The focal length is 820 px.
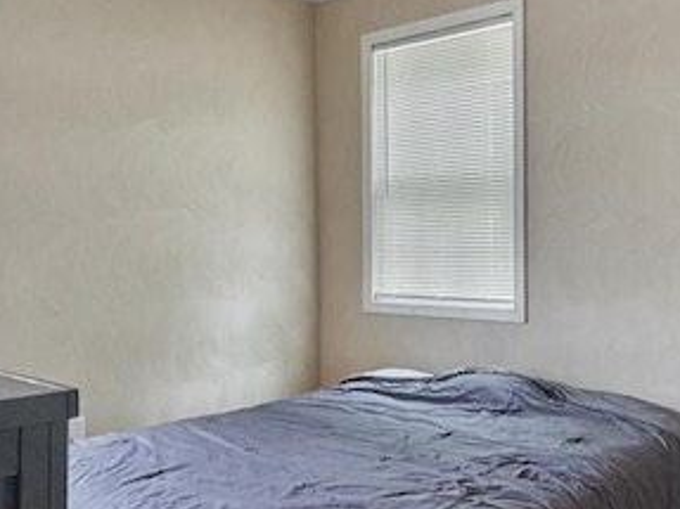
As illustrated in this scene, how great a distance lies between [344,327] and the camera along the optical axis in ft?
14.7

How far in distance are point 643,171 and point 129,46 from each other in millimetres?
2320

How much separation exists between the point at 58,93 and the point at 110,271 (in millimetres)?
792

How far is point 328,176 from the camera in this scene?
4572mm

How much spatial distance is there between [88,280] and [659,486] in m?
2.41

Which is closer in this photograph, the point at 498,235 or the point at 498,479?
the point at 498,479

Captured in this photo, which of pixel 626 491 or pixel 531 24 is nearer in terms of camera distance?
pixel 626 491

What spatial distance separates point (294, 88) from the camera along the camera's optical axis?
4.50 m

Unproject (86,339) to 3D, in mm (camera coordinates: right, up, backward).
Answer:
(-1091, -366, -3545)

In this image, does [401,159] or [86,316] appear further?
[401,159]

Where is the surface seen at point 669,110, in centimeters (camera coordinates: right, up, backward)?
(134, 59, -328)

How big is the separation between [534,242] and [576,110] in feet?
2.02

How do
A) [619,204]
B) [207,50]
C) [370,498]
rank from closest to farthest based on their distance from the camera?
[370,498]
[619,204]
[207,50]

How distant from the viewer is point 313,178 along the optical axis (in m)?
4.61

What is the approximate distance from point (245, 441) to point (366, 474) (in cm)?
55

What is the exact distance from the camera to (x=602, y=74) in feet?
11.4

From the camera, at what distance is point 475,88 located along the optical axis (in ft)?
12.9

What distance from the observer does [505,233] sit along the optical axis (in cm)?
381

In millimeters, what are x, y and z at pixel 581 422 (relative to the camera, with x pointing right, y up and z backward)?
(899, -624, -3015)

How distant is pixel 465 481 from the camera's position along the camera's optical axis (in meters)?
2.34

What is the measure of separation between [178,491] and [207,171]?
2.10 m

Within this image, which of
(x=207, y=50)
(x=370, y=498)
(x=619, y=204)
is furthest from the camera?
(x=207, y=50)

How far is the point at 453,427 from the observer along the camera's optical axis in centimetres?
301
